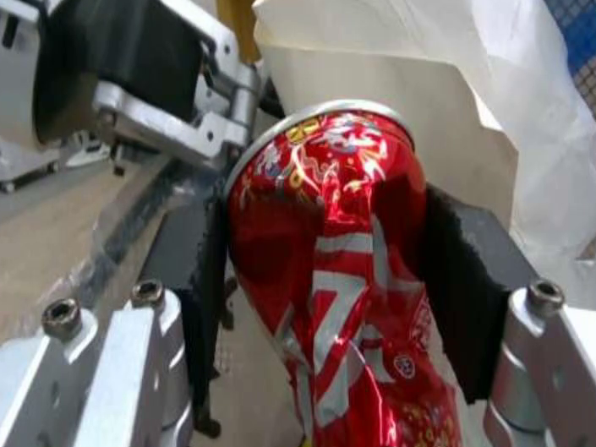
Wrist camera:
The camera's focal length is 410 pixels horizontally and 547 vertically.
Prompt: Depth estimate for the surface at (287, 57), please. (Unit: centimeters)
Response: Roughly 15.7 centimeters from the viewpoint.

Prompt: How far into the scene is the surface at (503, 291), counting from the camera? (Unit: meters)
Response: Maybe 0.085 meters.

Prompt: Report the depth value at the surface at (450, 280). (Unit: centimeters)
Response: I'd estimate 10.6 centimeters.

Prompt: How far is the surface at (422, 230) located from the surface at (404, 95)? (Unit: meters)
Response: They're about 0.044 meters apart.

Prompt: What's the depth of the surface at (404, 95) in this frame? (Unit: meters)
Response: Depth: 0.145 meters.

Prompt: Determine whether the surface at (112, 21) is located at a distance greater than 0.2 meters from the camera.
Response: No.

